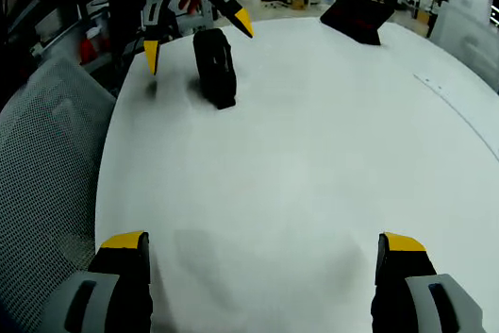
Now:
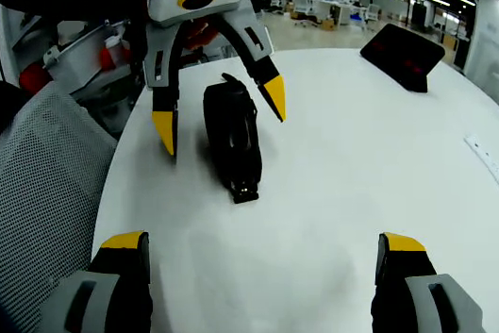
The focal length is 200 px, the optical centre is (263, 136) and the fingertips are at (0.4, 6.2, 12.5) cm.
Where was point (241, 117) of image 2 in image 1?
[220, 45]
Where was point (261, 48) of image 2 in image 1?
out of view
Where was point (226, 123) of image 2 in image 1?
[211, 49]
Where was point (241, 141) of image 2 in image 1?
[221, 60]
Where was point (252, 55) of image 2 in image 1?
out of view
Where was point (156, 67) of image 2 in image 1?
[150, 14]
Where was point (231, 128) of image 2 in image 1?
[213, 52]
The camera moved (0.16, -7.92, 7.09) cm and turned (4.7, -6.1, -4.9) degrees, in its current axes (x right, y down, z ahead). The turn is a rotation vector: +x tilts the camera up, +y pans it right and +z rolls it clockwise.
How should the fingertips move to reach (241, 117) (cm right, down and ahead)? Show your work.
In image 1: (220, 45)
Lens distortion: too large to triangulate
Depth by eye ≈ 17.1 cm
Right of the camera = (x - centre x) × depth / focal length = (241 - 263) × 17.1 / 200 = -1.9 cm
Down from the camera = (y - centre y) × depth / focal length = (117 - 136) × 17.1 / 200 = -1.6 cm
Offset = (right, down, depth) - fingertips = (-1.9, -1.6, 17.1) - (0.4, 6.2, 12.5) = (-2.3, -7.8, 4.6) cm
Is that point where the fingertips would close? no
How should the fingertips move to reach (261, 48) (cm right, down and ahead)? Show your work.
In image 1: out of view, so can't triangulate
Depth by eye ≈ 17.8 cm
Right of the camera ≈ -0.1 cm
Down from the camera ≈ -8.4 cm
Offset = (right, down, depth) - fingertips = (-0.1, -8.4, 17.8) - (0.4, 6.2, 12.5) = (-0.5, -14.6, 5.3) cm
Is that point where the fingertips would close? no
